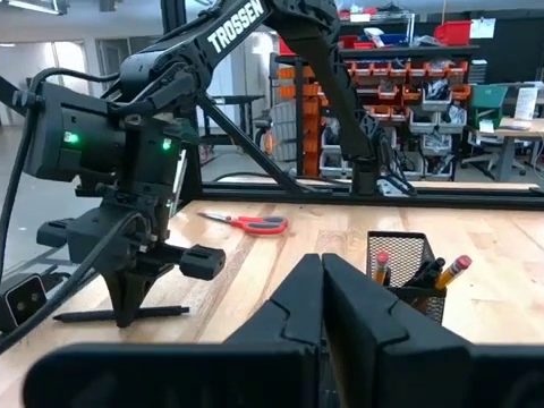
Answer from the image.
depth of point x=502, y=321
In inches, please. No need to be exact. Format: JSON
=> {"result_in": 14}
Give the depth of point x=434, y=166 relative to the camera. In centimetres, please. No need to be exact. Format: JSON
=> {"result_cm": 216}
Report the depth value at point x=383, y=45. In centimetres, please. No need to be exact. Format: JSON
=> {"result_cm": 213}
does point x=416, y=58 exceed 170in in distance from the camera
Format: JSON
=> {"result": false}
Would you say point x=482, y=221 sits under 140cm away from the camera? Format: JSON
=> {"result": true}
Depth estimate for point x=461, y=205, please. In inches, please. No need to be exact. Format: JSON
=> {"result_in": 26}
